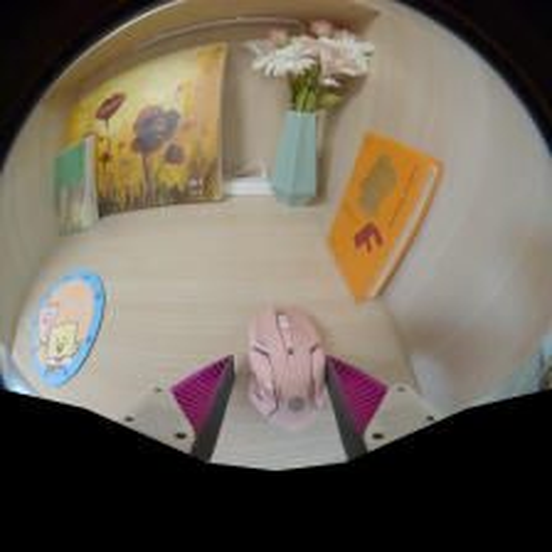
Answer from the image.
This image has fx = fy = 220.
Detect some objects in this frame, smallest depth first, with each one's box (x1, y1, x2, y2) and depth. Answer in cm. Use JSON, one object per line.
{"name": "orange book", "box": [328, 133, 444, 303], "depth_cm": 18.2}
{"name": "teal vase", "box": [271, 111, 318, 207], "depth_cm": 37.5}
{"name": "white power strip", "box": [222, 177, 274, 197], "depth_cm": 44.9}

